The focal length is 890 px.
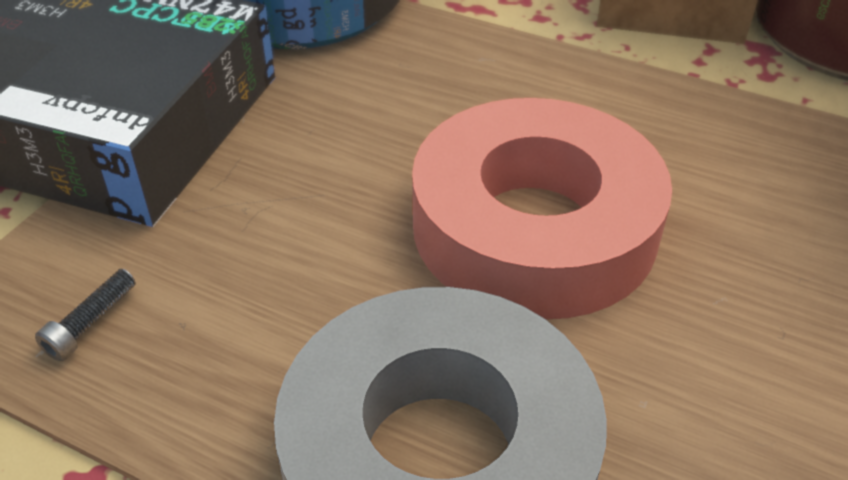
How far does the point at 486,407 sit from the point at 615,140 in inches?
3.43

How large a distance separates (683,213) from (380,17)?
0.13 metres

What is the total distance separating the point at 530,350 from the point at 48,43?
0.17 m

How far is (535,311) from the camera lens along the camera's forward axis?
224mm

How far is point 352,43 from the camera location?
0.32 metres

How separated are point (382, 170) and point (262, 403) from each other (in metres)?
0.09

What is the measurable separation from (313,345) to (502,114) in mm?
95

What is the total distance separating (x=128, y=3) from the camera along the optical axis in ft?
0.92

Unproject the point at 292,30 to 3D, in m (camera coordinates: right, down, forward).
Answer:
(-0.044, -0.070, 0.300)

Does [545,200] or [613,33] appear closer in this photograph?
[545,200]

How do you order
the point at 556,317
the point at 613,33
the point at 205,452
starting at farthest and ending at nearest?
the point at 613,33 > the point at 556,317 > the point at 205,452

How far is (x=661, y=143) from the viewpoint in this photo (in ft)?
0.90

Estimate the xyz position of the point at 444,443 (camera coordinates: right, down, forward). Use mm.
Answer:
(5, 45, 200)

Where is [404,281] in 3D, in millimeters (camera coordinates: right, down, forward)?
(-5, 11, 235)

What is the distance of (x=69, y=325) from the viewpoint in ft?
0.70

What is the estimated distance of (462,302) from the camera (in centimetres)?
20.4

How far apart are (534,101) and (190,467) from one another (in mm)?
138

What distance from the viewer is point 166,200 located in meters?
0.25

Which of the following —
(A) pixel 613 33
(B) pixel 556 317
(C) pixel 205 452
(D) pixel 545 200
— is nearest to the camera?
(C) pixel 205 452

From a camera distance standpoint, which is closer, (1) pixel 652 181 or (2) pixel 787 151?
(1) pixel 652 181

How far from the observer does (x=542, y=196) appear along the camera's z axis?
0.26m

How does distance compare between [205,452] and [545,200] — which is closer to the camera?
[205,452]

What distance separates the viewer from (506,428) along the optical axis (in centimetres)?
19.8
